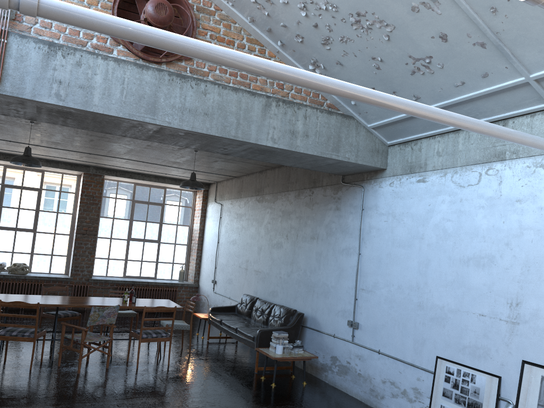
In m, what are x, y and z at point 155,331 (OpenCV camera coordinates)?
(-1.97, 2.16, 7.95)

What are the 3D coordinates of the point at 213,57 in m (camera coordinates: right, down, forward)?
(-0.31, -0.77, 2.47)

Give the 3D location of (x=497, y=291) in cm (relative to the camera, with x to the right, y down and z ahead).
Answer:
(244, 95, 510)

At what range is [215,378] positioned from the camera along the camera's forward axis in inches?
290

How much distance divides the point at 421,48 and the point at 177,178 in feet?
32.7

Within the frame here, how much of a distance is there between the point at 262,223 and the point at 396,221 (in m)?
4.48

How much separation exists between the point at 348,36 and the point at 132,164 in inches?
318

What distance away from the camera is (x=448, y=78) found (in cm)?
518

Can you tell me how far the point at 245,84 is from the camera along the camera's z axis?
6158mm

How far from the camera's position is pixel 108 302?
8370mm

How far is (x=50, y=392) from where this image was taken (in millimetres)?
6067

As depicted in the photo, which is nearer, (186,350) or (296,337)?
(296,337)

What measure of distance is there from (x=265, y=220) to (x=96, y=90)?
5.86 meters

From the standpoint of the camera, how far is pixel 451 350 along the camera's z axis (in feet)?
18.2

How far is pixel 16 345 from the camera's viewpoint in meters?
8.29

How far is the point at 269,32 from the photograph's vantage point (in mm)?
6018

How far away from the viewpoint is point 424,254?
6.13 meters

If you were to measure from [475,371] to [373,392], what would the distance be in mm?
1870

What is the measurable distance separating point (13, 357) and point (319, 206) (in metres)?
5.65

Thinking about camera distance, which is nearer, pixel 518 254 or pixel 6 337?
pixel 518 254

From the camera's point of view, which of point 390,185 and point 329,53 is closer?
point 329,53

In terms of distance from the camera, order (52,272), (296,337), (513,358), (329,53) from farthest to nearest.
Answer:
1. (52,272)
2. (296,337)
3. (329,53)
4. (513,358)

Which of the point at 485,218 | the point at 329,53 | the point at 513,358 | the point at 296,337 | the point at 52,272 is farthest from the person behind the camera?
the point at 52,272
